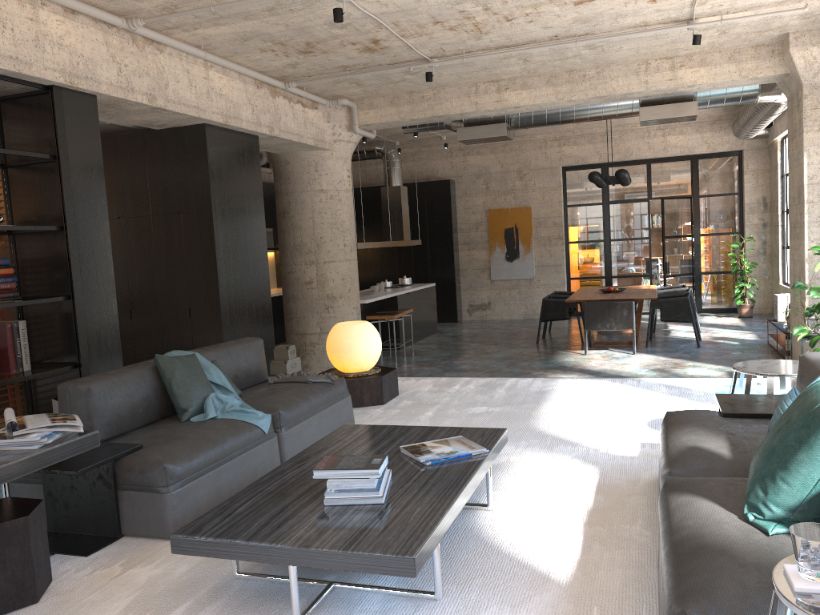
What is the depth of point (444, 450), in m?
3.233
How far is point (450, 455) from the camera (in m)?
3.232
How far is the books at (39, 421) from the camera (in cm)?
298.6
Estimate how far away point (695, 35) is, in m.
6.623
